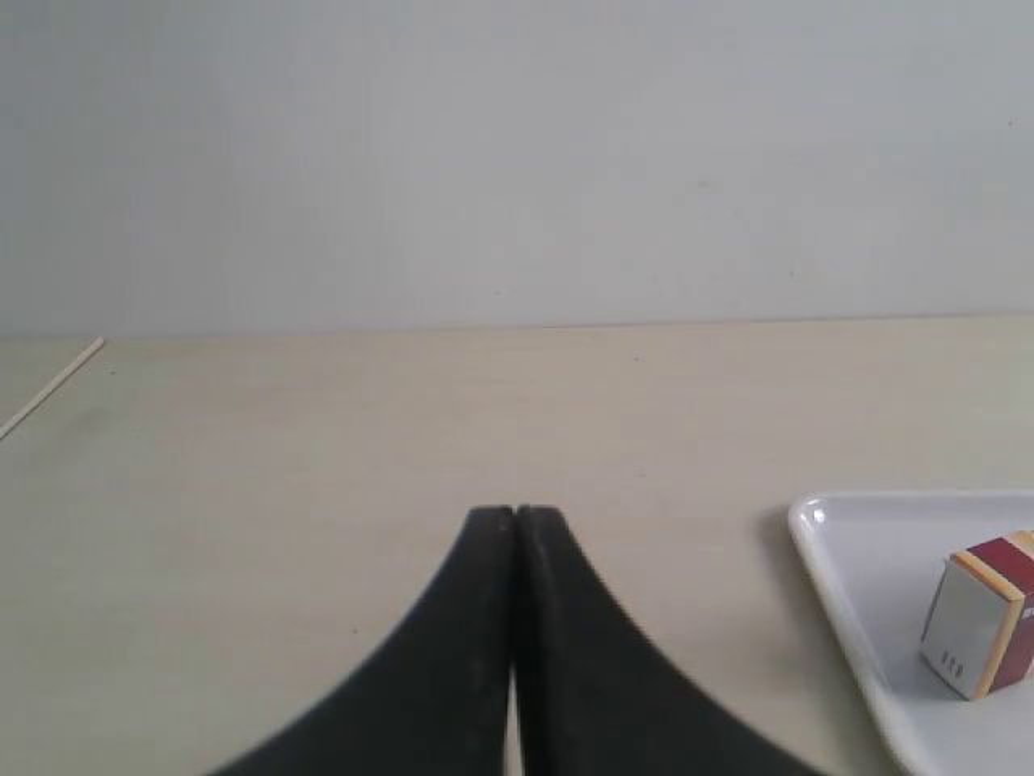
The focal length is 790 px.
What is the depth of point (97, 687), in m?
0.364
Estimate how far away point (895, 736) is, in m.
0.318
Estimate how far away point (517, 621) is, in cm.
10.0
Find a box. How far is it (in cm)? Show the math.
Pixel: (984, 621)
Edge pixels: (977, 545), (977, 699)
Size in pixels = 699 - 545 = 154 px
Actual size: about 6.3 cm
Depth = focal length * actual size / size in pixels = 790 * 6.3 / 154 = 32.3 cm
